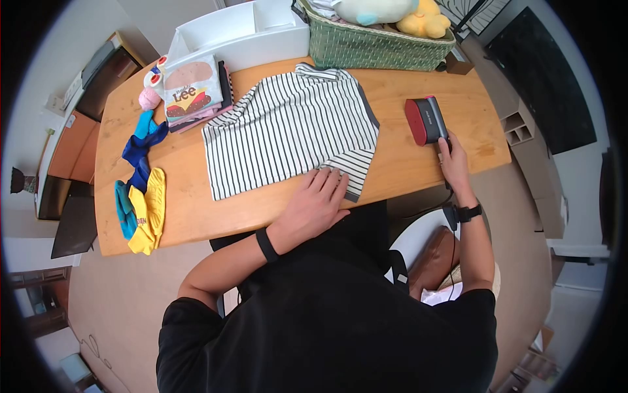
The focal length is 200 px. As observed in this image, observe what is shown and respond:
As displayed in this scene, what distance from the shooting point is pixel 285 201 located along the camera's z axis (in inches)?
16.48

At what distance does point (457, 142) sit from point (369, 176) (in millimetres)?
244

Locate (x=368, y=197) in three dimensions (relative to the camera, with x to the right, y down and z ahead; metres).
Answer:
(0.132, -0.002, 0.440)

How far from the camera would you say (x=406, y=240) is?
831 mm

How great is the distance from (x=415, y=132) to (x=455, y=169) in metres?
0.13

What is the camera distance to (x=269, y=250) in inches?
14.40

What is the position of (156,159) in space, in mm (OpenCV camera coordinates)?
(-403, -101, 414)

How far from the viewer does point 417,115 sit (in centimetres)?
39.2

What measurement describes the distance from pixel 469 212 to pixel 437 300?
1.704 feet

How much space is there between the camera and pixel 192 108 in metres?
0.36

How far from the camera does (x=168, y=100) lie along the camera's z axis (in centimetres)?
33.4

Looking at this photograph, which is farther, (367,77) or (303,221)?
(367,77)

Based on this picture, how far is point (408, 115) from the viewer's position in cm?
43.8

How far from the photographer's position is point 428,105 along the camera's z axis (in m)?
0.39

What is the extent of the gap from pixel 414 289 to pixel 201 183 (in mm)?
870

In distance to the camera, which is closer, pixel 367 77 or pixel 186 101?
pixel 186 101

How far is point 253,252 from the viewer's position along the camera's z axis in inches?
14.15

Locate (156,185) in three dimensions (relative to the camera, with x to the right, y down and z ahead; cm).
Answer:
(-38.4, -3.1, 40.1)

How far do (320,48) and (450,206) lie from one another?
48.8 cm

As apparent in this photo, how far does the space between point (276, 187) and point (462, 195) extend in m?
0.42
